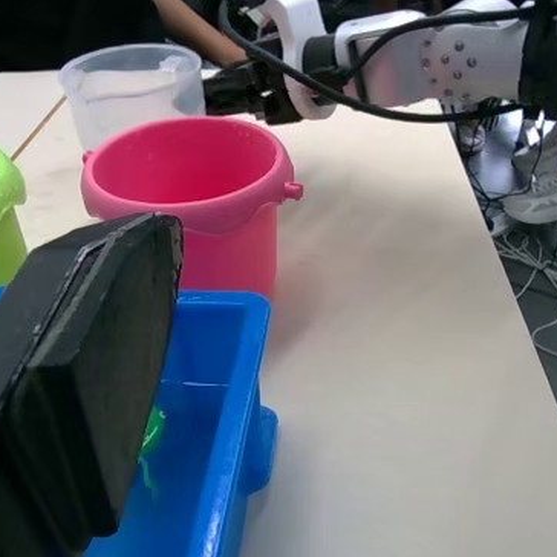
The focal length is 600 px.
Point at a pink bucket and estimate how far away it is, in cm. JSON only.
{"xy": [213, 172], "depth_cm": 36.6}
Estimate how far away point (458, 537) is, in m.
0.254
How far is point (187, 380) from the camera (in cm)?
26.8
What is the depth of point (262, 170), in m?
0.345
